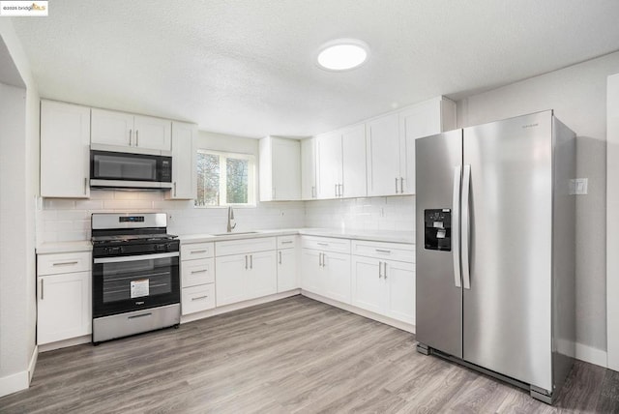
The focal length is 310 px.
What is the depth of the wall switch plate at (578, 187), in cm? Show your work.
Edge pixels: (568, 185), (588, 185)
Actual span ≈ 15.4 cm
Apparent span = 588 - 568 = 20 px
Depth = focal length · actual span / apparent span = 310 · 15.4 / 20 = 238.7 cm
